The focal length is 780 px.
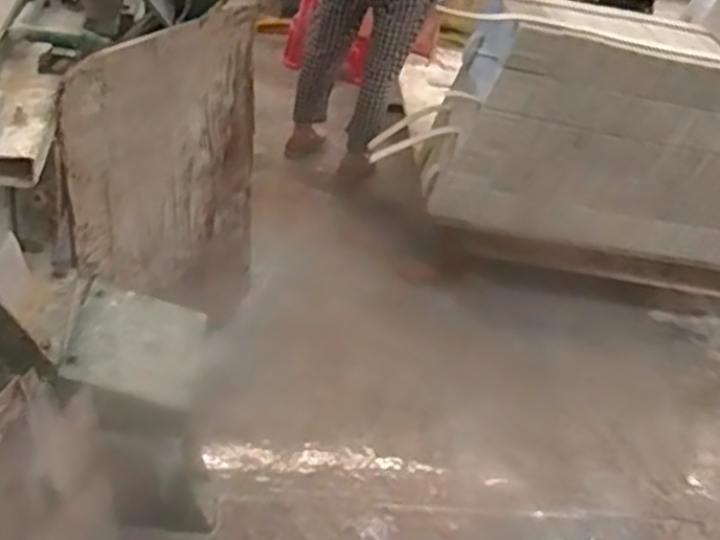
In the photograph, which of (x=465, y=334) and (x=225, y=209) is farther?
(x=465, y=334)

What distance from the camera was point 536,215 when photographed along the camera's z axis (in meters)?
2.040

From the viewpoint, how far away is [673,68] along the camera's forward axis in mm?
1789

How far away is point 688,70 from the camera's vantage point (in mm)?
1801

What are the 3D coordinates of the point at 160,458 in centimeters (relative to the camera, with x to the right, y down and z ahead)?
(-33.6, 31.8, 126.6)

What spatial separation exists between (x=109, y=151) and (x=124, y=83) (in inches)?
4.91

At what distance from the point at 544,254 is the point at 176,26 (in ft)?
3.832

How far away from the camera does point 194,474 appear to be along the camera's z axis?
1374mm

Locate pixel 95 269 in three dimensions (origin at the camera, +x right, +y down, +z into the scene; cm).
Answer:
(-51.1, 0.1, 146.0)

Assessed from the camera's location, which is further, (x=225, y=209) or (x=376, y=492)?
(x=225, y=209)

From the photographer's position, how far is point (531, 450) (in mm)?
1806

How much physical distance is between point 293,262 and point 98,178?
819mm

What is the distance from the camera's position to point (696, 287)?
217.6cm

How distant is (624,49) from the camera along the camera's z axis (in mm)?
1732

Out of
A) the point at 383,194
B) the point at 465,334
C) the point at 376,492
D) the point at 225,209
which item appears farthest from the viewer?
the point at 383,194

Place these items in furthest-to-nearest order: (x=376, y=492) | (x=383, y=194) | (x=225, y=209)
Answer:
1. (x=383, y=194)
2. (x=225, y=209)
3. (x=376, y=492)

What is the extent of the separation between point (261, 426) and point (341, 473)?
0.657 feet

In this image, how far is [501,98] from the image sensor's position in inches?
73.12

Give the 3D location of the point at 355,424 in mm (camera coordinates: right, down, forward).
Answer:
(-16, 339, 1688)

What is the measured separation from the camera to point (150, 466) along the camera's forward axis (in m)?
1.238

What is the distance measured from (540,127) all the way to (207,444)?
104.7 centimetres

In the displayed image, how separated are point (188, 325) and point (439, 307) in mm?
837
